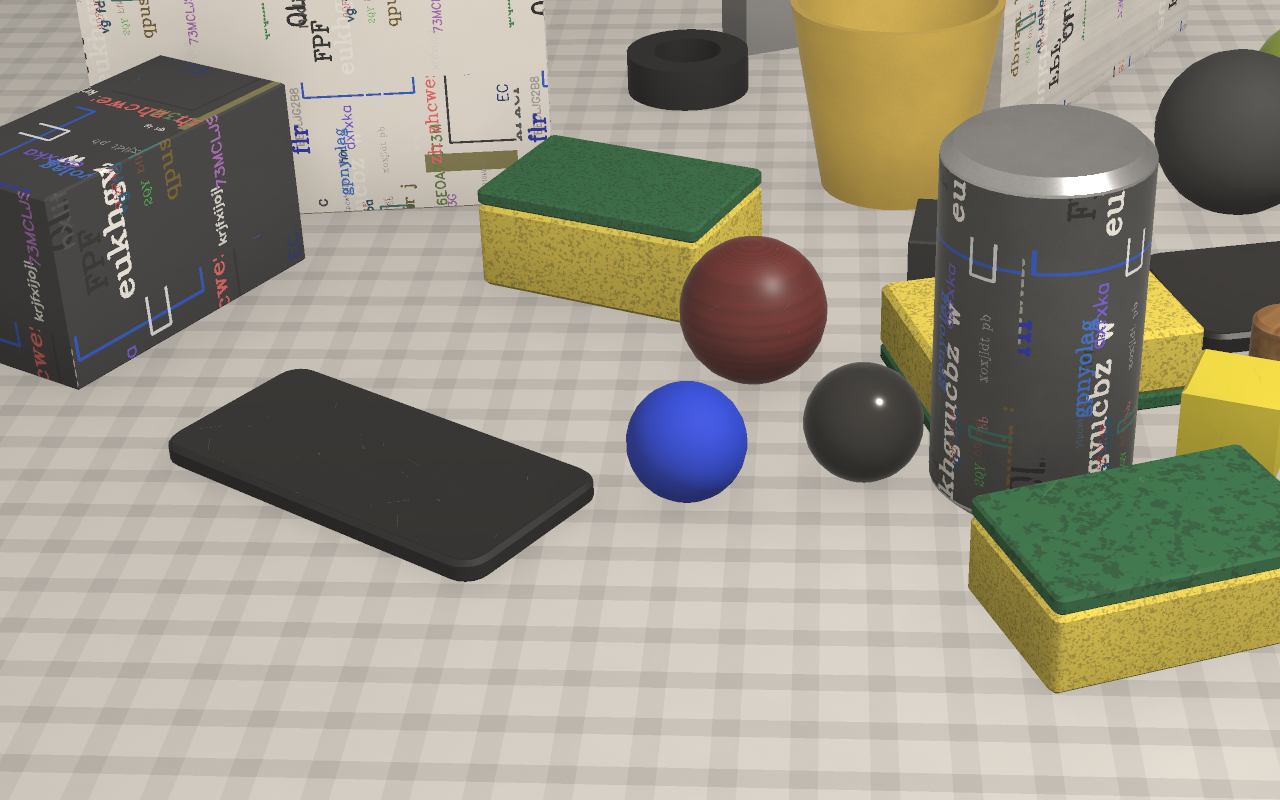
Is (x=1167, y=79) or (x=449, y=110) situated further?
(x=1167, y=79)

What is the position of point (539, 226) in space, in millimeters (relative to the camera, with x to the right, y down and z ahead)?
(-39, -67, 856)

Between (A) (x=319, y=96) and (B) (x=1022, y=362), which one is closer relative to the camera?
(B) (x=1022, y=362)

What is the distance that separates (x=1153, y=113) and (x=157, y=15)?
1.453 ft

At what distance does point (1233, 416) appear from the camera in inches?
28.43

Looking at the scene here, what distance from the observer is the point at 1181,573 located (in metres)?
0.630

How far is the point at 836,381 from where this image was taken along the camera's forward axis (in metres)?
0.727

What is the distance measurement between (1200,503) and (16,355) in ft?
1.424

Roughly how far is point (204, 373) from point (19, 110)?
0.302m

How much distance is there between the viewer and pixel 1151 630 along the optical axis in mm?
636

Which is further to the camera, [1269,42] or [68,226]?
[1269,42]

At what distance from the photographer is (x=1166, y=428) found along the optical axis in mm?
767

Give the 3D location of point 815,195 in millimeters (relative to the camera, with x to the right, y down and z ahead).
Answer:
(74, -87, 946)

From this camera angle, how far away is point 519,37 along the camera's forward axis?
91.3cm

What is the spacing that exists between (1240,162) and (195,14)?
421 mm

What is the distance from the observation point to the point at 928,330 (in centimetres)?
77.1

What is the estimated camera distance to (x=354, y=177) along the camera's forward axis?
0.939m
